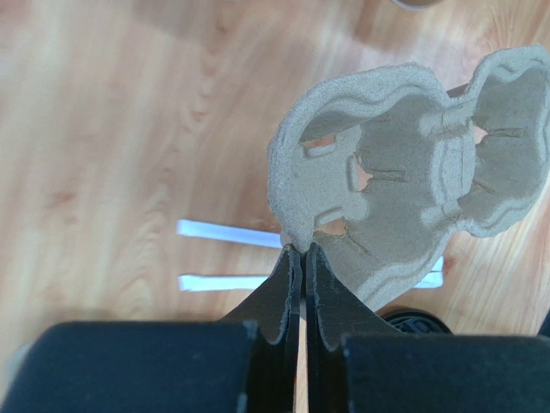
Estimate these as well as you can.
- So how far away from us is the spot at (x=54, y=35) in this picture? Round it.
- I'd estimate 32 cm.
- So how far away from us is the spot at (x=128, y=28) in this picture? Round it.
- I'd estimate 32 cm.
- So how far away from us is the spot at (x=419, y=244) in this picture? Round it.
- I'd estimate 16 cm.
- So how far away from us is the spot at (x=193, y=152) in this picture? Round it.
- I'd estimate 33 cm.
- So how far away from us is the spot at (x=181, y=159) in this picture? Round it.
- I'd estimate 33 cm.
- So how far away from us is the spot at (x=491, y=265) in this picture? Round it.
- I'd estimate 33 cm.
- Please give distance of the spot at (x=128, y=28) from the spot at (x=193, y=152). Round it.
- Estimated: 11 cm.
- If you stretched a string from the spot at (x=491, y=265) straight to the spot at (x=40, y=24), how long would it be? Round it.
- That's roughly 44 cm.
